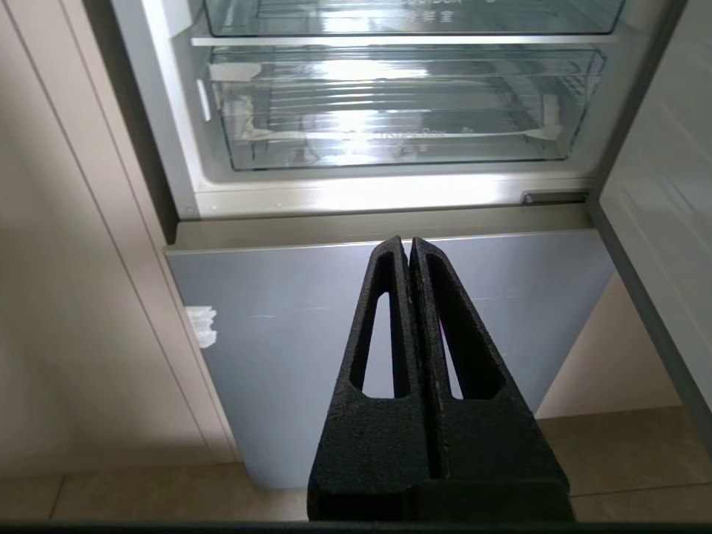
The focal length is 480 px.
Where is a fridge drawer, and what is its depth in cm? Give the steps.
Pixel: (323, 106)
Edge pixels: (217, 108), (586, 106)
Apparent size = √((586 − 217)² + (108 − 106)²) = 369 px
Real size ≈ 44.4 cm
Distance = focal length × real size ÷ apparent size = 480 × 44.4 ÷ 369 = 57.8 cm
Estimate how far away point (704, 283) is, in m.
0.41
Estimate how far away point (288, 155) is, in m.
0.60
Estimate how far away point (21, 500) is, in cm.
109.6
